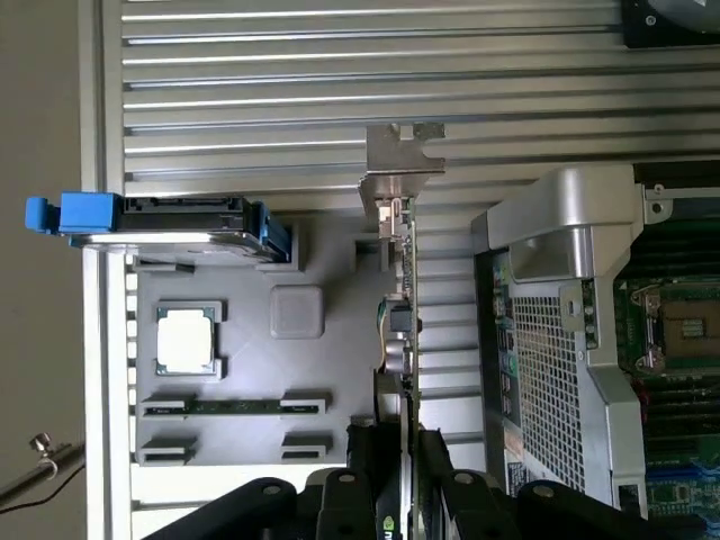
### Estimate the camera's range to the processor chip at pixel column 188, row 341. Measure in inches. Round it. Format: JSON
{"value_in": 14}

### Compute the depth of pixel column 641, row 303 in camera coordinates. Measure in inches. Round it. Format: JSON
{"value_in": 14}

### Given pixel column 668, row 246 and the gpu at pixel column 405, row 326, return the one closer to the camera. Format: JSON
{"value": "gpu at pixel column 405, row 326"}

### Camera distance of the memory stick at pixel column 231, row 406 in inches? Round it. Format: JSON
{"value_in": 14}

### Find the real distance, not the image one, between the grey parts holder at pixel column 339, row 372 and the memory stick at pixel column 231, row 406. Measure in inches. Round it. Format: JSON
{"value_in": 4}

### What depth would a depth sensor at the camera report for pixel column 488, row 516 in inches? Round it. Format: JSON
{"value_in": 3}

### At what distance from the camera does pixel column 259, row 345 appear in inches? Round it. Format: JSON
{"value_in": 15}

